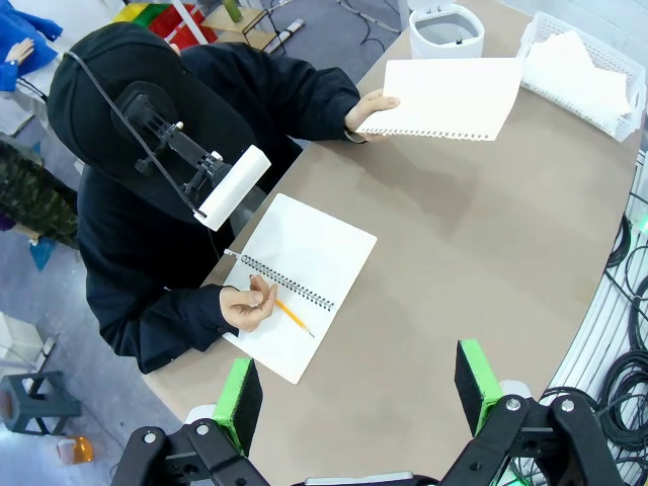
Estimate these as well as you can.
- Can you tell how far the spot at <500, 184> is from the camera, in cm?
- The spot at <500, 184> sits about 65.7cm away.
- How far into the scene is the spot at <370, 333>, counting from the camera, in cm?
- Looks like 57.3cm.
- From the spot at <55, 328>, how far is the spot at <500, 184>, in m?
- Straight line: 2.103m.
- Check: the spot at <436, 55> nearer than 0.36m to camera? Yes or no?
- no
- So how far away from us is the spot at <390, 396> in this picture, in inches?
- Roughly 21.0in from the viewpoint.
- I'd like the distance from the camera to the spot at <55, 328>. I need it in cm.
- The depth is 161.9cm.
